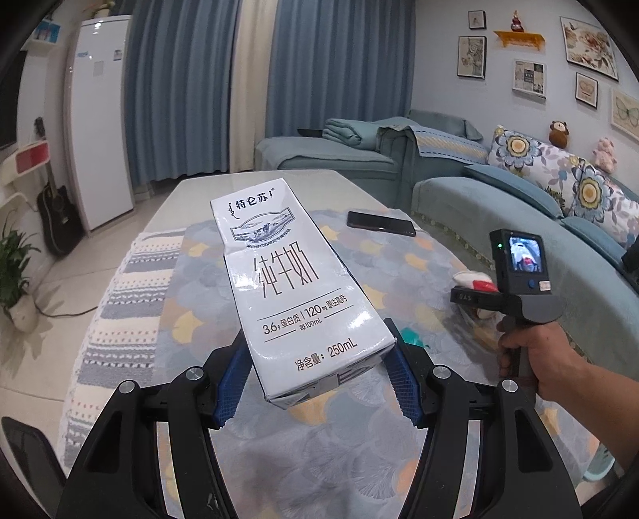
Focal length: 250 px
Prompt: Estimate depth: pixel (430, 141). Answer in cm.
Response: about 109.7 cm

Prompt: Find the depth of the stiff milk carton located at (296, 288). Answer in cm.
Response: about 11.0 cm

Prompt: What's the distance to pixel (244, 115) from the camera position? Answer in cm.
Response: about 172.5 cm

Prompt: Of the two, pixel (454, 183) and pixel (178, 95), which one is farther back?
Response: pixel (178, 95)

